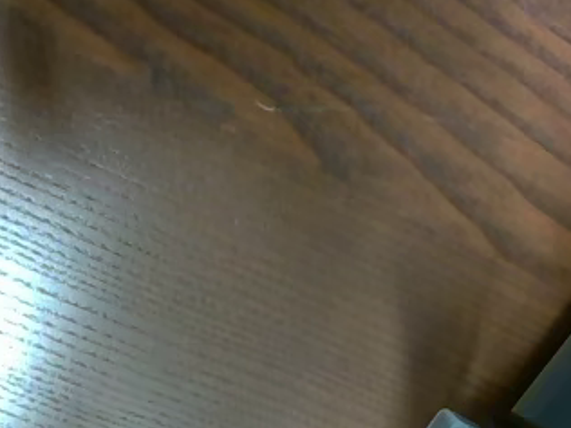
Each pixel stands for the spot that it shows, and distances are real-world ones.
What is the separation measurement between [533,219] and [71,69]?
0.165m

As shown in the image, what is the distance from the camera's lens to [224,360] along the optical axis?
20.0cm

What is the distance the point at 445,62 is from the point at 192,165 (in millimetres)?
86

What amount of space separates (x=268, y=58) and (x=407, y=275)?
0.089m

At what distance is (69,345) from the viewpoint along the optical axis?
18.1 centimetres

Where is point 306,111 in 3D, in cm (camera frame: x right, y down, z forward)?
(0.5, -3.2, 18.6)

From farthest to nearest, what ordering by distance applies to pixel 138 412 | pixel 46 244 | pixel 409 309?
pixel 409 309 → pixel 138 412 → pixel 46 244

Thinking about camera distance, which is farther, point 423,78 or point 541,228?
point 541,228

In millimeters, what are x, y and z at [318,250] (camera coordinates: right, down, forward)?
(10, 12, 200)

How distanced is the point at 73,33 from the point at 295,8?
65mm

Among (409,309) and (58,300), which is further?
(409,309)

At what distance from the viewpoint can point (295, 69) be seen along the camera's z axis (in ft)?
0.596

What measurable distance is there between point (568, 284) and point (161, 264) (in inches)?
5.96

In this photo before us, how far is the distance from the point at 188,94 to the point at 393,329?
110 millimetres

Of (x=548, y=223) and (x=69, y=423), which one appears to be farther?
(x=548, y=223)

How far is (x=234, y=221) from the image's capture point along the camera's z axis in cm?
18.8

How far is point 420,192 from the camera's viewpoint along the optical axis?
0.676ft

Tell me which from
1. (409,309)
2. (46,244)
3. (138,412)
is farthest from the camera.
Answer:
(409,309)

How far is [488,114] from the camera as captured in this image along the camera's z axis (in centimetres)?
20.6

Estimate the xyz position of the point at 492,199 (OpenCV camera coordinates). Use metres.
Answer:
(0.069, -0.005, 0.216)

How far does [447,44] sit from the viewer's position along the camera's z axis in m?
0.195

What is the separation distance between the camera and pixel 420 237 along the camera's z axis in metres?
0.211

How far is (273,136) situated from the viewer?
18.5 cm
